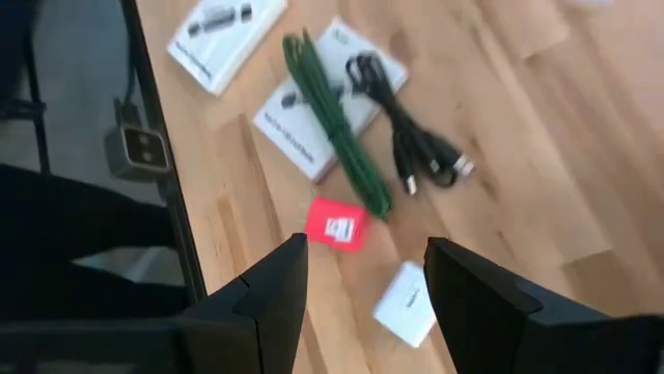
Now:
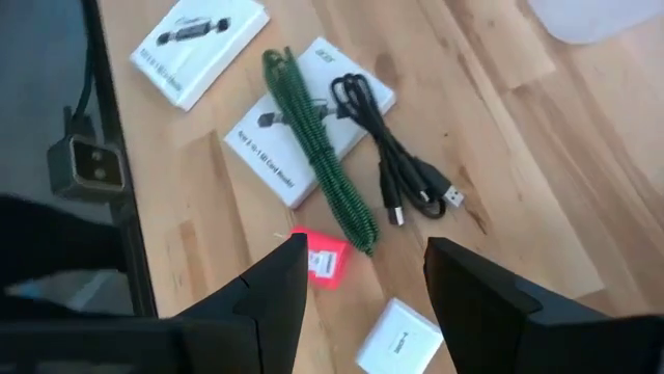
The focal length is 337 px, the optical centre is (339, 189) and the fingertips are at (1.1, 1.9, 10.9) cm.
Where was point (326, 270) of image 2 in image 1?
[344, 235]
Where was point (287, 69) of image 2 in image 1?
[306, 53]
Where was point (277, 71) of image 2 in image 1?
[297, 55]
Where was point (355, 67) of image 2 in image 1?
[369, 46]
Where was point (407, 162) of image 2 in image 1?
[418, 136]
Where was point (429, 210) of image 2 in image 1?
[440, 180]
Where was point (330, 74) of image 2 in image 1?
[346, 55]
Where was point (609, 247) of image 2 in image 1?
[618, 211]
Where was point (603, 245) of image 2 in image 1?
[612, 210]
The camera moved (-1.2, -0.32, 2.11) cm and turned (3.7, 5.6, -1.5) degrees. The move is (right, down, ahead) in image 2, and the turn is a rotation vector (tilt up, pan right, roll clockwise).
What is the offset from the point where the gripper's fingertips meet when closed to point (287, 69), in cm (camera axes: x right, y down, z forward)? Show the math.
Match in image 1: (306, 53)
Lens distortion: small, but there's too little parallax to triangulate reliably
Depth by eye ~ 25.2 cm
Right of the camera = (x - centre x) * depth / focal length = (287 - 339) * 25.2 / 337 = -3.9 cm
Down from the camera = (y - centre y) * depth / focal length = (69 - 189) * 25.2 / 337 = -9.0 cm
Offset = (right, down, depth) - fingertips = (-3.9, -9.0, 25.2) - (1.1, 1.9, 10.9) = (-5.0, -10.9, 14.3) cm
Between the fingers? no
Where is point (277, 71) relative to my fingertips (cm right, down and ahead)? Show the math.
Match in image 1: (297, 55)
Lens distortion: small
Corrected for the turn = (297, 55) rotated by (-3.7, -5.6, 1.5) degrees = (268, 76)
Parallax in x = 268 - 277 = -9 px, too small to triangulate
Depth by eye ~ 25.5 cm
Right of the camera = (x - centre x) * depth / focal length = (277 - 339) * 25.5 / 337 = -4.7 cm
Down from the camera = (y - centre y) * depth / focal length = (71 - 189) * 25.5 / 337 = -8.9 cm
Offset = (right, down, depth) - fingertips = (-4.7, -8.9, 25.5) - (1.1, 1.9, 10.9) = (-5.8, -10.8, 14.6) cm
Between the fingers? no
